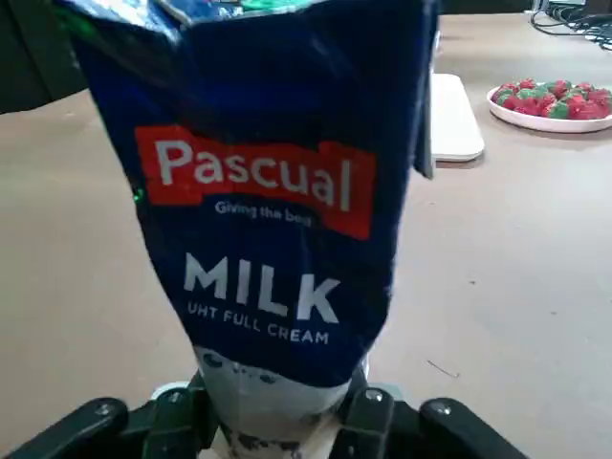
Estimate depth: the spot at (511, 283). about 28.6 centimetres
What is the direct line distance between the spot at (583, 98) and the spot at (391, 215)? about 61.9 centimetres
how far away is the spot at (583, 98) from the camera in this shot about 52.8 centimetres
Tell me by how much the spot at (442, 201) is farther from the camera than the creased dark-blue milk carton at (267, 221). about 29.9 centimetres
